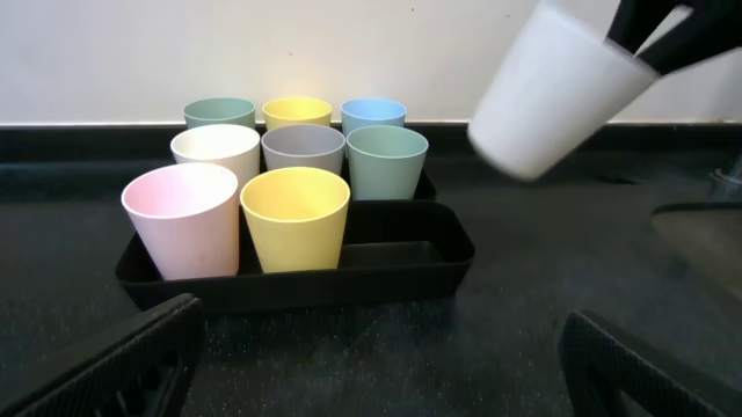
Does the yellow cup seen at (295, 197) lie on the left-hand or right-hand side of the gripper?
left
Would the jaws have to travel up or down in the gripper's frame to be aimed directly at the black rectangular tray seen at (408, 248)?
down
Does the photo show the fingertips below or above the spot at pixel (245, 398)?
above
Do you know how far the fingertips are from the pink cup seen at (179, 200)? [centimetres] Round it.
24 centimetres
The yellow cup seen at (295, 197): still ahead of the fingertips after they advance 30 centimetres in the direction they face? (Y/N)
N
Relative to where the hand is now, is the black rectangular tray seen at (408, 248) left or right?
right
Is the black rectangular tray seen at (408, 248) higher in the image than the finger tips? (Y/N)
Y
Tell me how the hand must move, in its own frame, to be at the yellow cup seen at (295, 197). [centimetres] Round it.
left by 7 centimetres; down by 5 centimetres; forward by 20 centimetres
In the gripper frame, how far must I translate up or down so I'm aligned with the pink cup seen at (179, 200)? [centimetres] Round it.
down by 5 centimetres
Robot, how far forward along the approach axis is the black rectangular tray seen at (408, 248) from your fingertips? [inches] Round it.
9 inches
